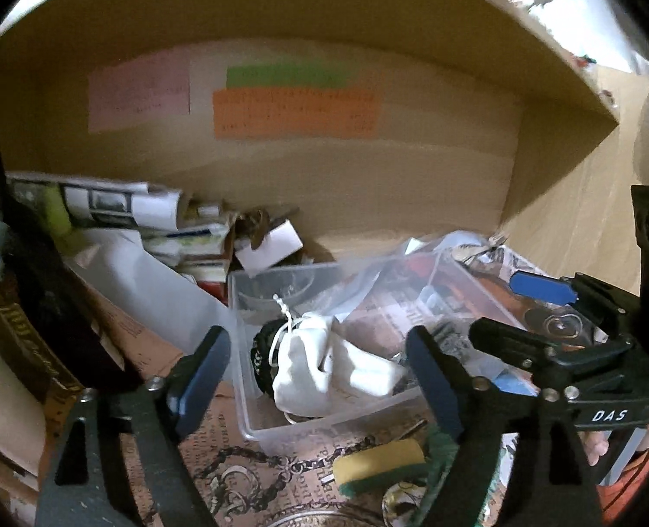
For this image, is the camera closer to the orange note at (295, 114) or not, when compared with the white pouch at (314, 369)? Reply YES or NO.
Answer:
NO.
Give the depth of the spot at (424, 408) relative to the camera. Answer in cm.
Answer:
Looks like 20.4 centimeters.
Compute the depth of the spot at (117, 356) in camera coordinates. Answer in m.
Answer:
0.173 meters or so.
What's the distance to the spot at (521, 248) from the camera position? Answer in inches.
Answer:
16.5 inches from the camera.
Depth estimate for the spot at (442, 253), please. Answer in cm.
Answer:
It's about 31.3 centimeters away.
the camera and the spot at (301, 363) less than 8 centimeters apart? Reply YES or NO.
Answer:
NO.
